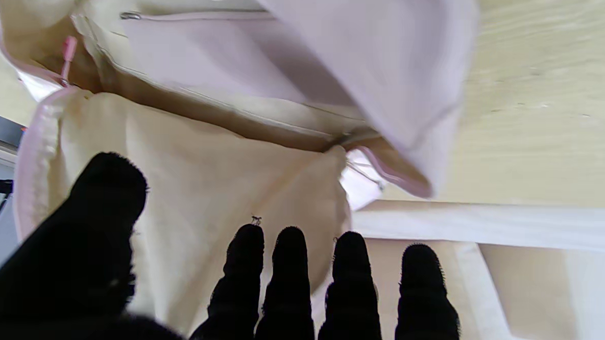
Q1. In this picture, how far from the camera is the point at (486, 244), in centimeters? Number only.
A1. 40.9

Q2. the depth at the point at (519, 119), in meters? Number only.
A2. 0.250

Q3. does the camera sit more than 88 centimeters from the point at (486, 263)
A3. No.

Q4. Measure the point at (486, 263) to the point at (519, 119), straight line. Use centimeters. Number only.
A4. 23.8

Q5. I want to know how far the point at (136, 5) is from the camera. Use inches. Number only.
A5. 7.9

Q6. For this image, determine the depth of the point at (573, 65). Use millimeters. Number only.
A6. 190

